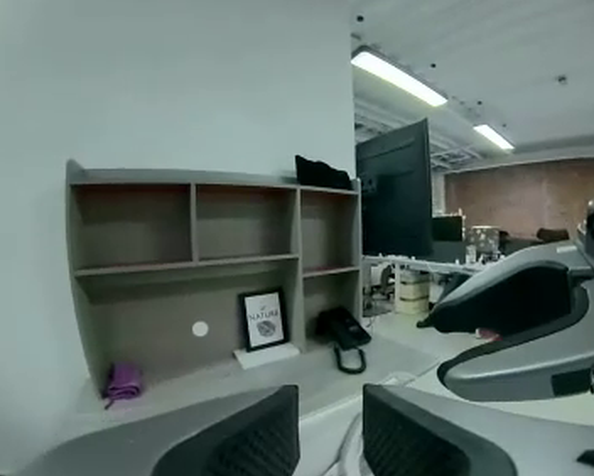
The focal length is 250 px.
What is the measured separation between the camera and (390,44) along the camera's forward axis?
2060 mm

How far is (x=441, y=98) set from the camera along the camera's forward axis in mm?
2119

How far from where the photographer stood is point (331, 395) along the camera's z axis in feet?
1.862

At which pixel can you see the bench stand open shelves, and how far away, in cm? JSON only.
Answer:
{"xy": [208, 248], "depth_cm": 77.8}

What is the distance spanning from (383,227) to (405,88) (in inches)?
61.39

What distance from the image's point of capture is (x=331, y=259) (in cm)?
100.1

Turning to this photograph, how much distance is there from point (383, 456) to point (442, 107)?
3.740 meters

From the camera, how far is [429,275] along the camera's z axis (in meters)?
3.182

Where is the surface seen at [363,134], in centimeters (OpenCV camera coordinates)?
(108.1, -177.3, 405.7)

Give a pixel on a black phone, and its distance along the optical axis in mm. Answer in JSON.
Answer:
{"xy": [343, 333], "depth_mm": 851}

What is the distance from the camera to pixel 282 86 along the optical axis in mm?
898

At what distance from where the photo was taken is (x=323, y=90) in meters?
0.979

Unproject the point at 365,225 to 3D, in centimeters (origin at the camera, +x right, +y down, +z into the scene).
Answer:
(41.7, -8.2, 152.2)

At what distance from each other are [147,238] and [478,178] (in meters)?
5.997

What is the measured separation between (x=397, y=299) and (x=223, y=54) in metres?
3.386

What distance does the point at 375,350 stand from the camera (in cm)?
79.2

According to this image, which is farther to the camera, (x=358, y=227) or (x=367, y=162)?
(x=367, y=162)

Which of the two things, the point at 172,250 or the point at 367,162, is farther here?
the point at 367,162

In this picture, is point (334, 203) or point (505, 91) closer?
point (334, 203)
